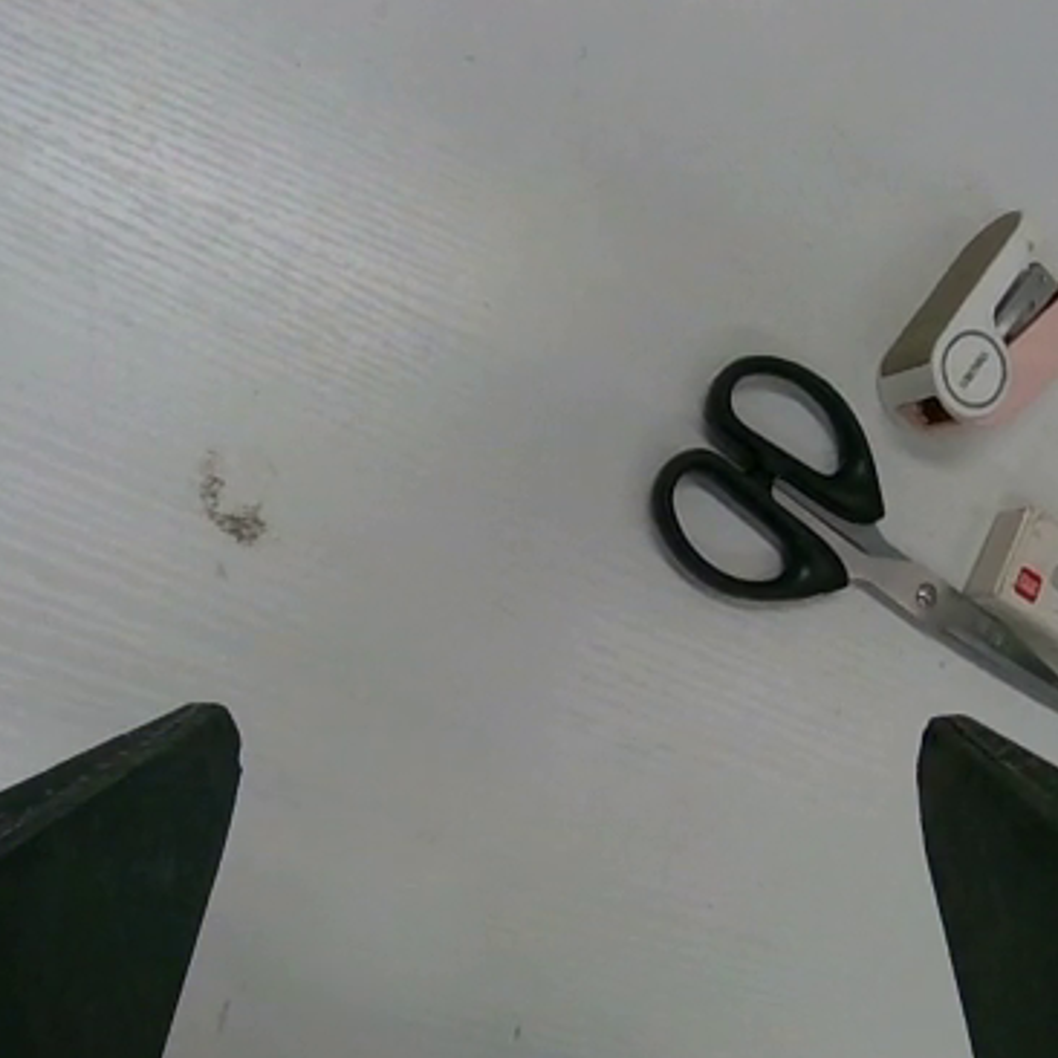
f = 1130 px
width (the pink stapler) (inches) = 1.5
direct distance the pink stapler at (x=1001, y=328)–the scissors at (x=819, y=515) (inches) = 2.9
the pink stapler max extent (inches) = 2.3
